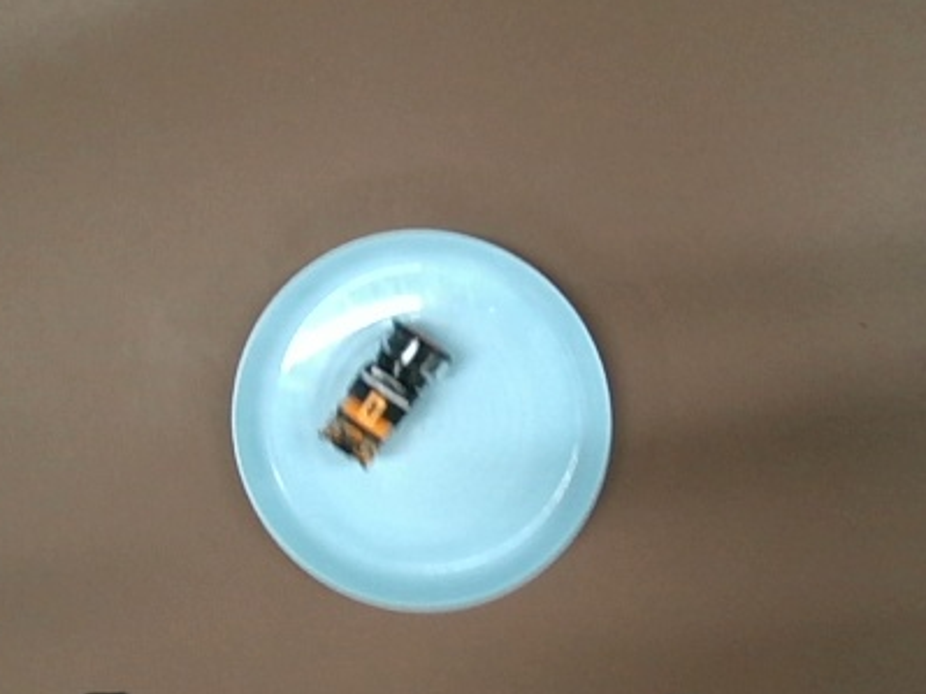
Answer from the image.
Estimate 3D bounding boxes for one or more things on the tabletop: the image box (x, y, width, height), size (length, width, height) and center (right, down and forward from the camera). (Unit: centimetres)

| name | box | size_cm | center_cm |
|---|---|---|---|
| light blue plate | [232, 230, 378, 380] | [18.4, 18.1, 1.6] | [-2.1, 3.8, 44.9] |

